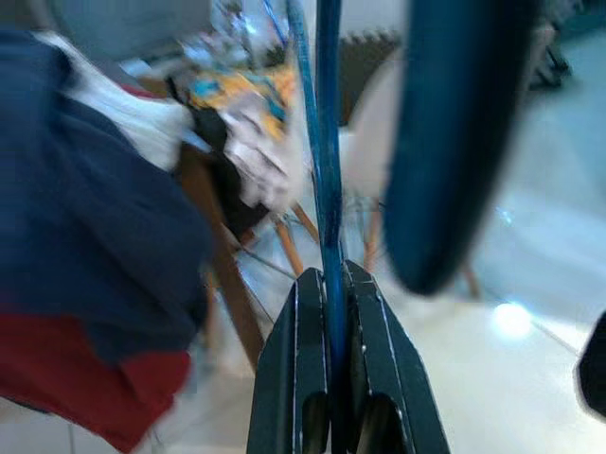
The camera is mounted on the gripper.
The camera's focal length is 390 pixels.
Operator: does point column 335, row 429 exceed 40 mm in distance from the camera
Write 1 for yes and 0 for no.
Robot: 1
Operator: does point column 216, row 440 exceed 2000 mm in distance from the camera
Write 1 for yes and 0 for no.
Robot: 0
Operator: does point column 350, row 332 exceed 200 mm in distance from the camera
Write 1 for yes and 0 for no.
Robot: 0
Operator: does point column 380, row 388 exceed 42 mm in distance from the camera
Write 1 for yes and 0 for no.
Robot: 1
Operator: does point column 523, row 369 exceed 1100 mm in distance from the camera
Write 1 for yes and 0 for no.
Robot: 0
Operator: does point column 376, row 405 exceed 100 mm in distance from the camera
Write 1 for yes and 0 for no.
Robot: 0
